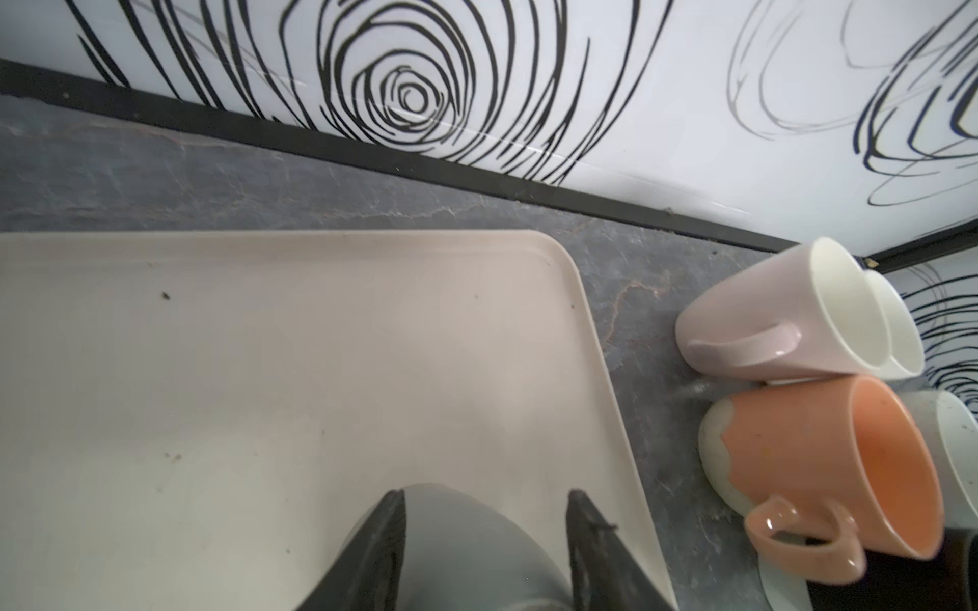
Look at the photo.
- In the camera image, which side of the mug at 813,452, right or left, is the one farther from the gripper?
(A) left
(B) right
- (B)
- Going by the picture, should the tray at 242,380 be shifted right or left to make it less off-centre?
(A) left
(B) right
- (B)
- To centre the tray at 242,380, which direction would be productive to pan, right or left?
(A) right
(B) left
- (B)
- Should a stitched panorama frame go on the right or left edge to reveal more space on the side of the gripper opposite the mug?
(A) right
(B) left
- (B)
